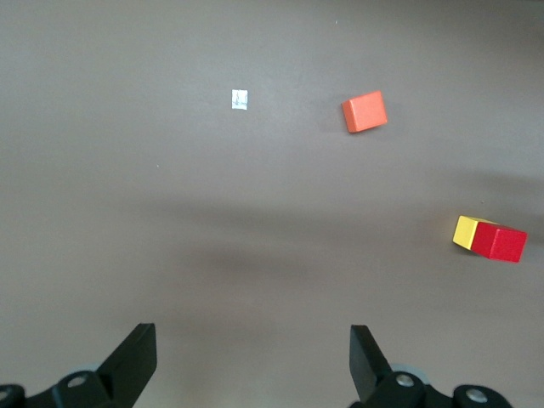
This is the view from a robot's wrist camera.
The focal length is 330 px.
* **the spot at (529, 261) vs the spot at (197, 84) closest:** the spot at (197, 84)
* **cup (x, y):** not in the image
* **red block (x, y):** (499, 243)
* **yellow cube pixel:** (464, 231)
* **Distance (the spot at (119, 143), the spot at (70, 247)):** 0.20 meters
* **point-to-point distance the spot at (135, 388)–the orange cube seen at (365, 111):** 0.47 meters
